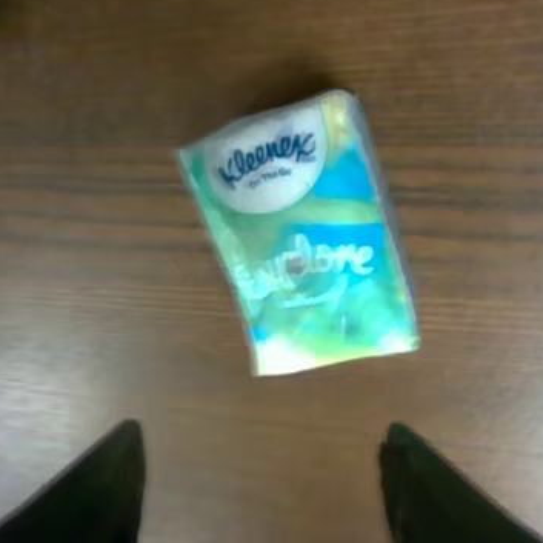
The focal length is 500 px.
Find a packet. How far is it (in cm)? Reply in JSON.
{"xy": [282, 173], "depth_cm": 13.6}
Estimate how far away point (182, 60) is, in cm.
16.6
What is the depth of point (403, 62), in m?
0.15
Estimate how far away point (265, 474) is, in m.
0.20
